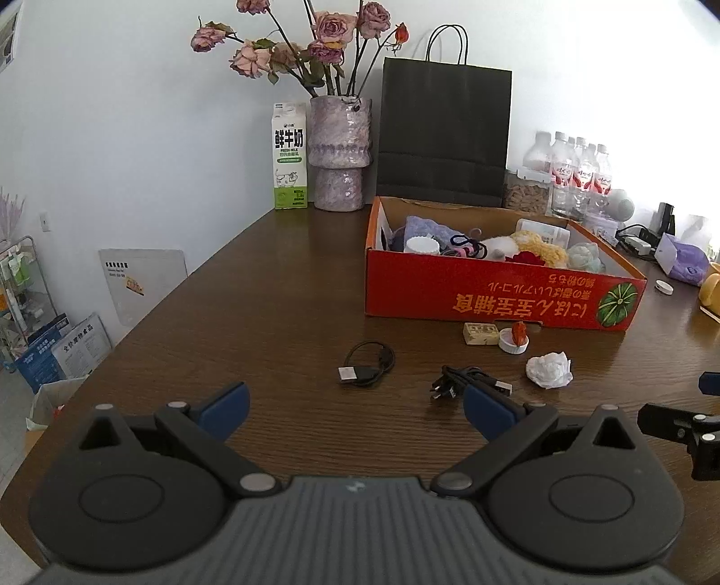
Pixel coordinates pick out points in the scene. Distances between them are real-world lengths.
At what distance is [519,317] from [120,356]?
407 millimetres

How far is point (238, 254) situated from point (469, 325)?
0.347 m

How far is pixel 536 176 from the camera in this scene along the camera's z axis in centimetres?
57.5

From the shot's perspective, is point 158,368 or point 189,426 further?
point 158,368

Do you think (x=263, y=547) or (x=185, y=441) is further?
(x=185, y=441)

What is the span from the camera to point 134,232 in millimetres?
900

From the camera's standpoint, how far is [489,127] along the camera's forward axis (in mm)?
544

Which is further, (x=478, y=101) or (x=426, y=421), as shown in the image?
(x=478, y=101)

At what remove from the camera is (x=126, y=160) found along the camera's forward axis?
0.781 m

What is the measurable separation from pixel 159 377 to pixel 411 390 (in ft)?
0.703

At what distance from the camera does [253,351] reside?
28.9cm

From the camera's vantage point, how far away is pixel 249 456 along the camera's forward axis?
0.642 ft

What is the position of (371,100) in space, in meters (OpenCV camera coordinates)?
(0.029, -0.401, 0.583)

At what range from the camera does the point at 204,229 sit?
2.833 ft

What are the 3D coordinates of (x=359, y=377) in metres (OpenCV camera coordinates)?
(0.002, 0.058, 0.251)

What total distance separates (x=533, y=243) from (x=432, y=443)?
0.308m

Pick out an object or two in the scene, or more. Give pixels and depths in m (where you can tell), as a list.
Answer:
- crumpled white tissue [550, 369]: 0.240 m
- orange cardboard box [494, 299]: 0.309 m
- coiled black USB cable [367, 362]
- milk carton [290, 161]: 0.652 m
- black paper bag [443, 135]: 0.575 m
- bundled black cable [468, 382]

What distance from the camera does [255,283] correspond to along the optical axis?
15.83 inches
